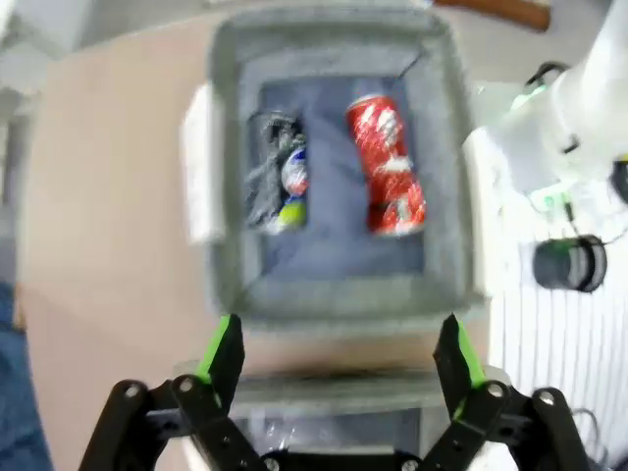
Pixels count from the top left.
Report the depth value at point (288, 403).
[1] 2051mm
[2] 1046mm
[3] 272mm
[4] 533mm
[3]
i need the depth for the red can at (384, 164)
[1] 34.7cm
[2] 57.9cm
[1]
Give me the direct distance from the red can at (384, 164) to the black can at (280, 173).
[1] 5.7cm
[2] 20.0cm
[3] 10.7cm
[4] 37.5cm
[3]
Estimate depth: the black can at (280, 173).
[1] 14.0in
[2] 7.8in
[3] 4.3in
[1]
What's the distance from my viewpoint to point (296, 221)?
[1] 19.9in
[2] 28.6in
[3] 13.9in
[3]
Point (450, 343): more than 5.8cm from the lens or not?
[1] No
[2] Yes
[2]
